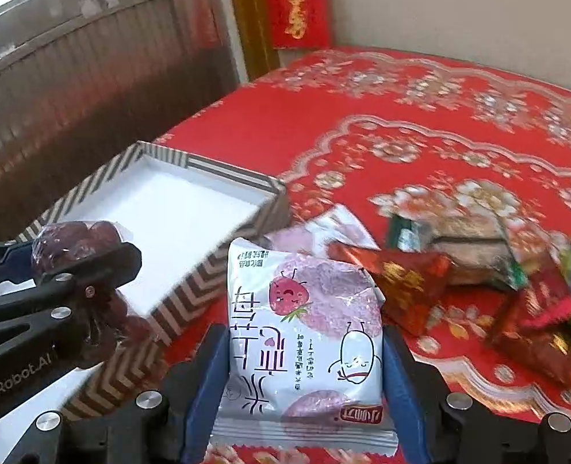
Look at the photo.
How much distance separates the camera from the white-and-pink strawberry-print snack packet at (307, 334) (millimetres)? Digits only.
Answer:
110
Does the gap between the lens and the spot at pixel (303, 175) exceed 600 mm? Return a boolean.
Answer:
false
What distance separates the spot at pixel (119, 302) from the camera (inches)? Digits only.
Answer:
5.9
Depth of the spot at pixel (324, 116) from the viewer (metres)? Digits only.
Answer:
0.425
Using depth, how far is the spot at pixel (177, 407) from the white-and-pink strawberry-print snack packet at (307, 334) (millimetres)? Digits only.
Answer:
49
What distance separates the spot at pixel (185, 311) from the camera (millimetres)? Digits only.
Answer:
220
